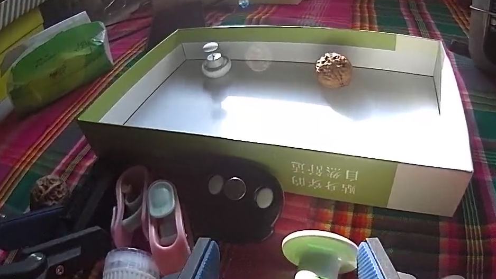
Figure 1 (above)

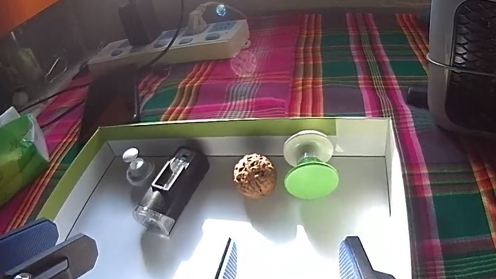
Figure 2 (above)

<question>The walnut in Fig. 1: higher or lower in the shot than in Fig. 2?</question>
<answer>higher</answer>
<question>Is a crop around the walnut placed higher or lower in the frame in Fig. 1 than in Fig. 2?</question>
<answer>higher</answer>
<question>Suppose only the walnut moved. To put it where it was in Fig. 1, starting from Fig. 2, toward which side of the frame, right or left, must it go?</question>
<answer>right</answer>
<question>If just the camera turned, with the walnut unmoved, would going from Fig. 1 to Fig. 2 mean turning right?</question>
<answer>yes</answer>
